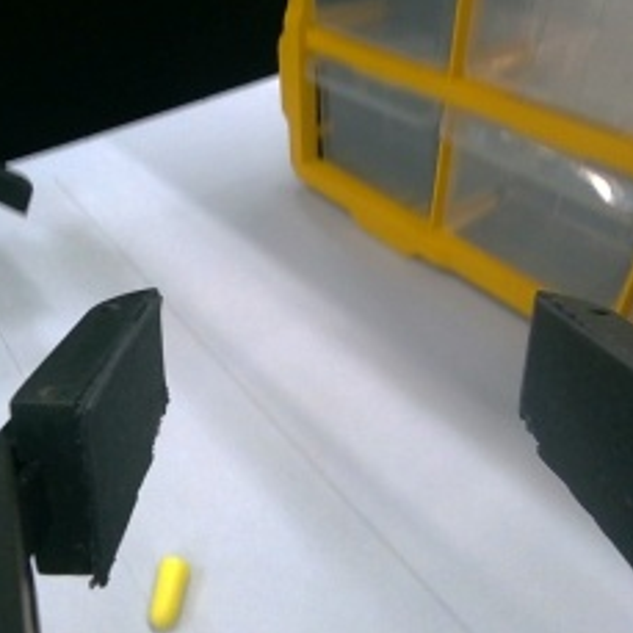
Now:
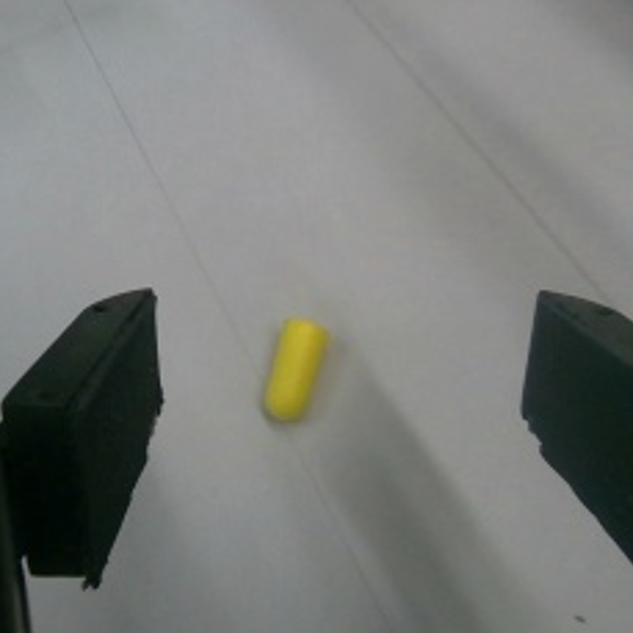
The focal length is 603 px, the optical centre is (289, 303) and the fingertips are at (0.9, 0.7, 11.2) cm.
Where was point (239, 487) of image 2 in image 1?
out of view
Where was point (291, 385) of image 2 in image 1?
[165, 601]
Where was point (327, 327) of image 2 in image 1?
[189, 559]
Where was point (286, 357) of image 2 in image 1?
[163, 581]
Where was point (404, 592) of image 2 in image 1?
out of view
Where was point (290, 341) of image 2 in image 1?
[165, 569]
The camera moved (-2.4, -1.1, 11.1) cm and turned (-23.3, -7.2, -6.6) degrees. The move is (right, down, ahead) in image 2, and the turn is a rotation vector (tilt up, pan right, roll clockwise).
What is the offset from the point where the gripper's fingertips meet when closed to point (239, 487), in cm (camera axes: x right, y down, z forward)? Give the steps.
In image 1: out of view, so can't triangulate
Estimated depth ~ 14.7 cm
Right of the camera = (x - centre x) * depth / focal length = (239 - 289) * 14.7 / 603 = -1.2 cm
Down from the camera = (y - centre y) * depth / focal length = (487 - 303) * 14.7 / 603 = 4.5 cm
Offset = (right, down, depth) - fingertips = (-1.2, 4.5, 14.7) - (0.9, 0.7, 11.2) = (-2.1, 3.8, 3.5) cm
Between the fingers? no
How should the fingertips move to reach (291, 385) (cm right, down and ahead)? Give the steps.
In image 1: (165, 601)
Lens distortion: small
With the camera's turn undone = (165, 601) rotated by (23.3, 7.2, 6.6) degrees = (235, 322)
Shift in y = 322 - 385 = -63 px
Pixels from centre = 322 - 303 = 19 px
Depth = (focal length * move down - pixels from centre * move ahead) / shift = (603 * (-1.1) - 19 * 11.1) / (-63) = (-663.3 - 210.9) / (-63) = -874.2 / (-63) = 13.9 cm
Right of the camera = (x - centre x) * depth / focal length = (291 - 289) * 13.9 / 603 = 0.0 cm
Down from the camera = (y - centre y) * depth / focal length = (385 - 303) * 13.9 / 603 = 1.9 cm
Offset = (right, down, depth) - fingertips = (0.0, 1.9, 13.9) - (0.9, 0.7, 11.2) = (-0.9, 1.2, 2.7) cm
Between the fingers? no
